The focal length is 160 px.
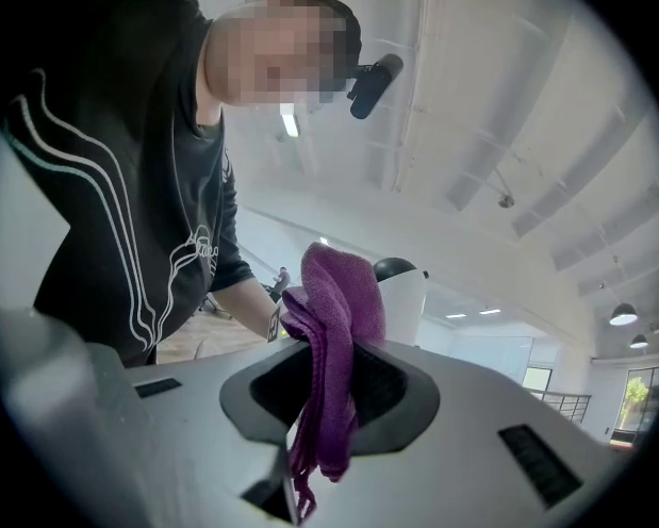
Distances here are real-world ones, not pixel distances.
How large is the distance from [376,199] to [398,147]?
3.479 feet

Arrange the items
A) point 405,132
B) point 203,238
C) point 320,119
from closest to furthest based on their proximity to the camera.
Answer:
1. point 203,238
2. point 405,132
3. point 320,119

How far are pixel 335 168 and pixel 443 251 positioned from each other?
255.1cm

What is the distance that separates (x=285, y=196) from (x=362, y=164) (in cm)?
171.8

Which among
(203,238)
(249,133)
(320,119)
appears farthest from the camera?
(249,133)

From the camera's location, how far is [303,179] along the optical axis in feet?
10.687

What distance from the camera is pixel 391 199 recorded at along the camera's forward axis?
9.193 ft

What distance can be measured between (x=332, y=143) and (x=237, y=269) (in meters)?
2.974

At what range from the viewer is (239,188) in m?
3.241

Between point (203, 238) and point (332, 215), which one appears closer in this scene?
point (203, 238)

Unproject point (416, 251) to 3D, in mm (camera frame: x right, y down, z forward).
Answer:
(1494, -203, 2535)

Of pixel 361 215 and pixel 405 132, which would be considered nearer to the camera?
pixel 405 132

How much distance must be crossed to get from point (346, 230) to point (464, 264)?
2.238 meters

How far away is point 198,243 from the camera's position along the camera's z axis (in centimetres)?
21.7

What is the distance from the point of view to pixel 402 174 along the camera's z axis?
7.496 ft

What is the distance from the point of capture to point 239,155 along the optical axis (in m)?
2.752

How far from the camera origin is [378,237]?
8.889ft

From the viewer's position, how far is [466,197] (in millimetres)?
2158

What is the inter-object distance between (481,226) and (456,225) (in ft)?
2.080

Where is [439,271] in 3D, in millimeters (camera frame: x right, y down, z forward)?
(1851, 147, 2395)

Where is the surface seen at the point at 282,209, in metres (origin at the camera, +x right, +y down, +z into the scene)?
(-0.985, -1.143, 3.189)

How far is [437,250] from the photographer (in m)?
2.471

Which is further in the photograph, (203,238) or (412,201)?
(412,201)
